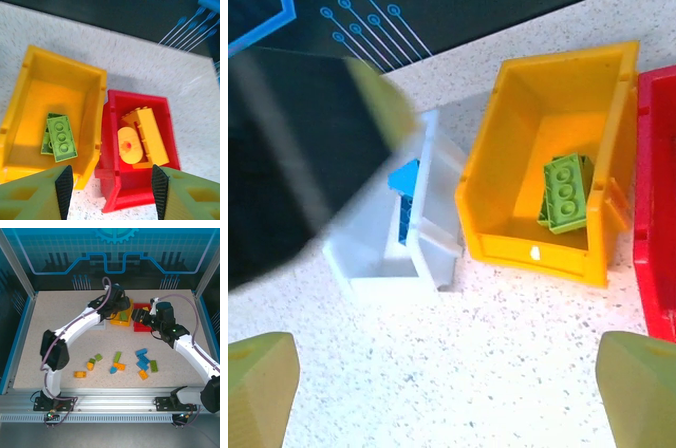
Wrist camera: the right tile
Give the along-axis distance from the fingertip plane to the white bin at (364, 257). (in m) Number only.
0.306

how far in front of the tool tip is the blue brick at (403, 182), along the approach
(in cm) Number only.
31.7

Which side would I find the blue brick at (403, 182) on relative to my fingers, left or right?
left

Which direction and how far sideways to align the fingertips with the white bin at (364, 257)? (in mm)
84 left

